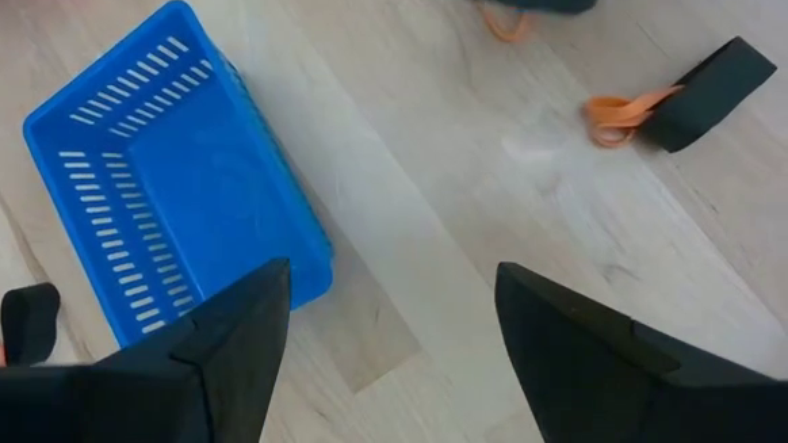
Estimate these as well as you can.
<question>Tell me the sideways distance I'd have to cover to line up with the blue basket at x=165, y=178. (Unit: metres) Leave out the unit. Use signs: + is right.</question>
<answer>-0.127</answer>
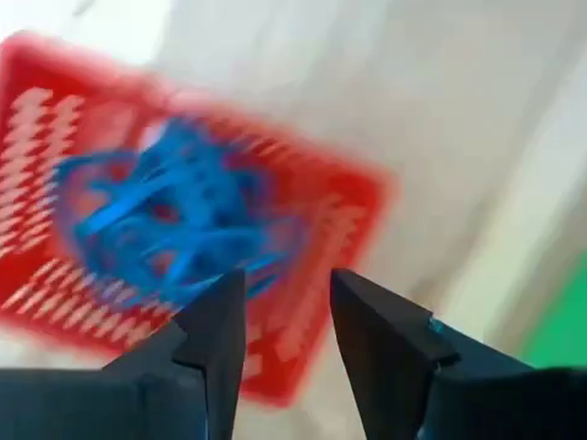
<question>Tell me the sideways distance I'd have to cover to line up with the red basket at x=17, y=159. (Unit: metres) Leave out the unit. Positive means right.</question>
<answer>-0.108</answer>
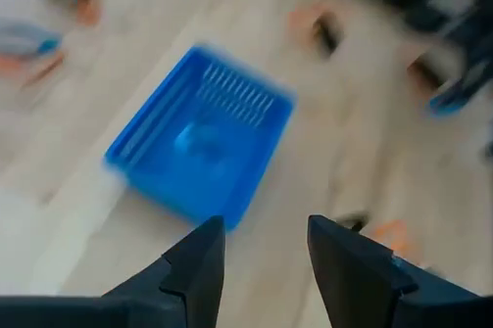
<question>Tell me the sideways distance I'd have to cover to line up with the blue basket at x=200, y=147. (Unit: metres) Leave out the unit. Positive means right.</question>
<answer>-0.048</answer>
